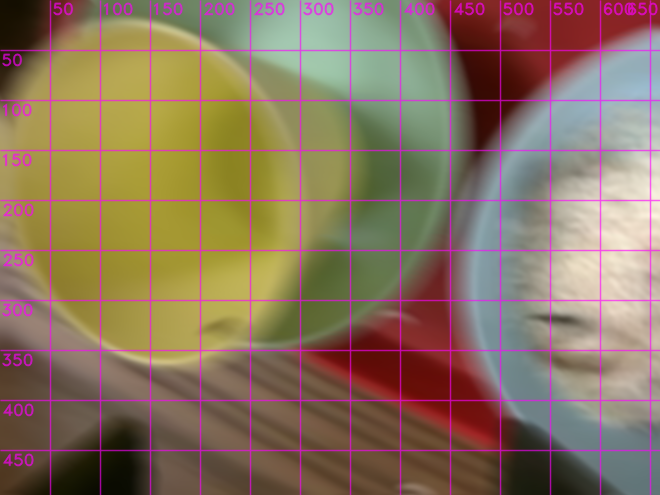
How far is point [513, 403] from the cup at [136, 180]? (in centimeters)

11.6 centimetres

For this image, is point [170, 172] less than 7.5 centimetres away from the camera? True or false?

false

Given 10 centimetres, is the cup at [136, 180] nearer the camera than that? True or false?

false

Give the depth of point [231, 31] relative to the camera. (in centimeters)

20.5 centimetres

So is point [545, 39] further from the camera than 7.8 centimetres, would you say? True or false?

true

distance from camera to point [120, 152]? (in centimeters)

17.0 centimetres

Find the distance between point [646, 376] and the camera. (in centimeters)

18.2 centimetres

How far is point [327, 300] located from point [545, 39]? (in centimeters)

10.0 centimetres

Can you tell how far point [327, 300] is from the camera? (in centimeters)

18.9 centimetres

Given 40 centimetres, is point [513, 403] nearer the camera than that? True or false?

true

